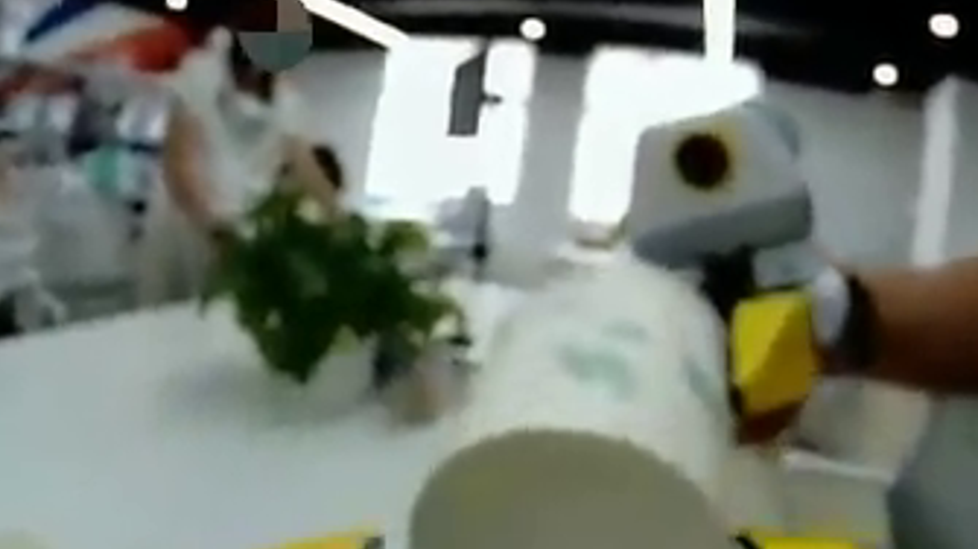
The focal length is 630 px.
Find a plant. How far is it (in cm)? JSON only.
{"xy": [313, 278], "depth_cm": 76.8}
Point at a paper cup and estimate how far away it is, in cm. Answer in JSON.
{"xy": [567, 535], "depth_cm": 8.6}
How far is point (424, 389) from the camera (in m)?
0.89
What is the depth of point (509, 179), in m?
5.98
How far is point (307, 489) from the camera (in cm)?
63.5
